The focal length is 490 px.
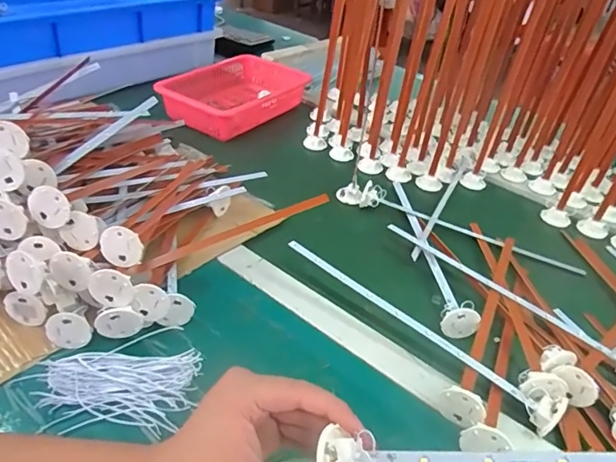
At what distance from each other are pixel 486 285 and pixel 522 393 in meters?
0.14

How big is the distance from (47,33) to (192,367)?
0.68m

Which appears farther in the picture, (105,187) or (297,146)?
(297,146)

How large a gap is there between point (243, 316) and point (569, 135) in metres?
0.58

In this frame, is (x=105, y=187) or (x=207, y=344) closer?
(x=207, y=344)

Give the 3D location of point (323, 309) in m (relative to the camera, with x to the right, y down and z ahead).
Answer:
(0.016, 0.083, 0.519)

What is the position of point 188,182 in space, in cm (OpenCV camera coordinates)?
(-15.6, -6.4, 64.0)

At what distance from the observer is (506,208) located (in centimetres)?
74.3

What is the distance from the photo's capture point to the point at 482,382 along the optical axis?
17.65 inches

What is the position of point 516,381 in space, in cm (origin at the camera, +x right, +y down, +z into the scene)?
(18.9, 13.6, 45.0)

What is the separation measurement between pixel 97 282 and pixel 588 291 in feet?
1.86

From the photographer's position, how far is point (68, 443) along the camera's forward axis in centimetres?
31.4

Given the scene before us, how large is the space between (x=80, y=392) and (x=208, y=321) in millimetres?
131

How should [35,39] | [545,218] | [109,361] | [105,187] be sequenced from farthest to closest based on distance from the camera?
1. [35,39]
2. [545,218]
3. [105,187]
4. [109,361]

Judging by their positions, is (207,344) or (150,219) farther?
(150,219)

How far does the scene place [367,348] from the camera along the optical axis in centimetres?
48.2

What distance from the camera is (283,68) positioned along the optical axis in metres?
1.02

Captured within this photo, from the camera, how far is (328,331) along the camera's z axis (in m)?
0.49

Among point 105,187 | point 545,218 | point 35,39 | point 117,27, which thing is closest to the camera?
point 105,187

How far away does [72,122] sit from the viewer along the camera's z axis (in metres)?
0.65

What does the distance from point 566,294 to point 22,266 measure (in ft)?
2.01

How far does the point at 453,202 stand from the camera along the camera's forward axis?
71.5 centimetres

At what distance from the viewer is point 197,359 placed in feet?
1.46
